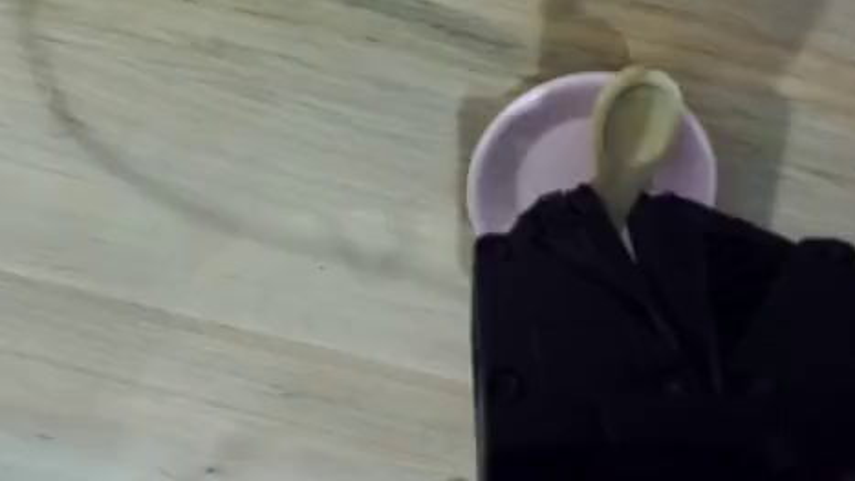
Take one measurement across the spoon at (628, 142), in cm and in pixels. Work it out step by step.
True size: about 2.3 cm
Opposite edges: (594, 122), (658, 160)
Apparent size = sqrt((658 - 594)^2 + (160 - 122)^2) = 74 px
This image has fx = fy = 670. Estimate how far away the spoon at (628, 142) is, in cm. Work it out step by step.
Distance from the camera = focal length * true size / apparent size = 670 * 2.3 / 74 = 20.8 cm
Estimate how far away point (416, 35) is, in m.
0.206
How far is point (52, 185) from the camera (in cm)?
22.7
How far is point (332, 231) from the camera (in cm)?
23.3
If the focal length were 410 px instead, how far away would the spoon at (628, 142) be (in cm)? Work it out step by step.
Distance from the camera = focal length * true size / apparent size = 410 * 2.3 / 74 = 12.7 cm
